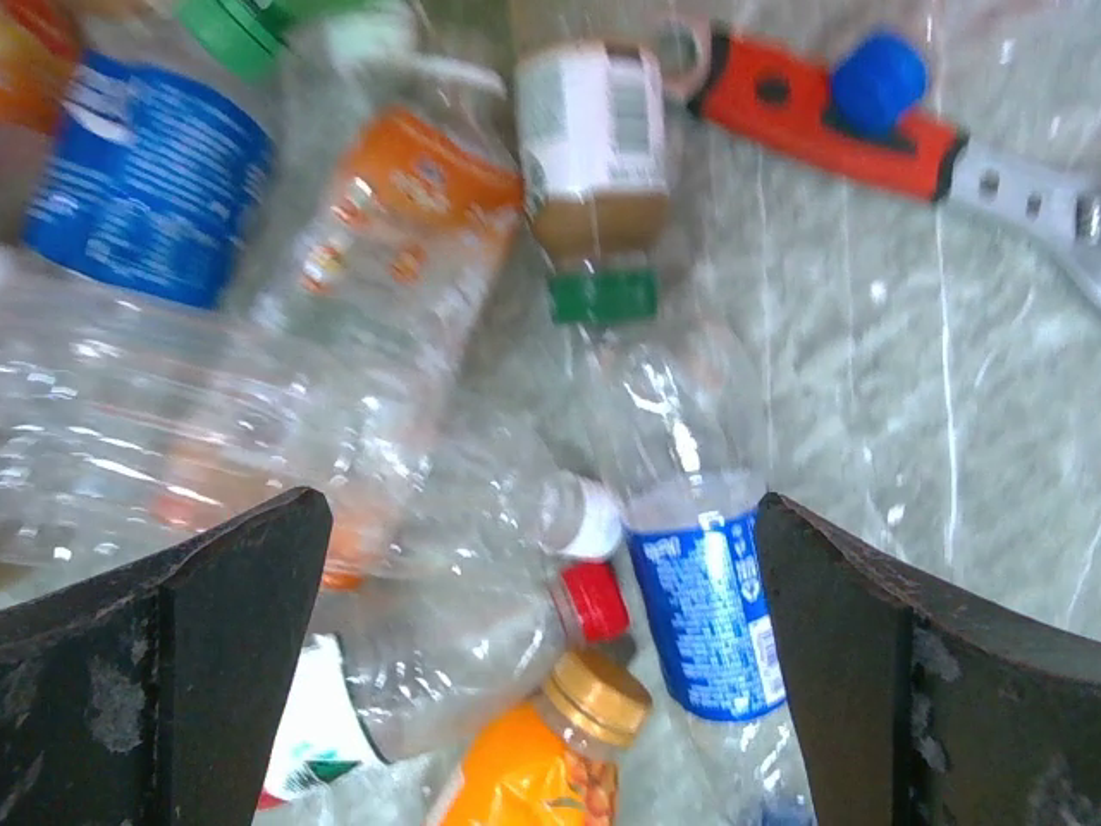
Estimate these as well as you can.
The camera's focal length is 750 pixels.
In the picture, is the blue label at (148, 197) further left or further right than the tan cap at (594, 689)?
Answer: Left
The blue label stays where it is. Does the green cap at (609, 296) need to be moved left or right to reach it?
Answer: Left
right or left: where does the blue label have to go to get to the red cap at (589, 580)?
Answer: Right
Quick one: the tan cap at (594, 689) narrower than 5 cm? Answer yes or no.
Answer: Yes
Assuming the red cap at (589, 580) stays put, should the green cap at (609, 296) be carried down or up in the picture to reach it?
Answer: Down
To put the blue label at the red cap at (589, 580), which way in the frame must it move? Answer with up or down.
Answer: Down
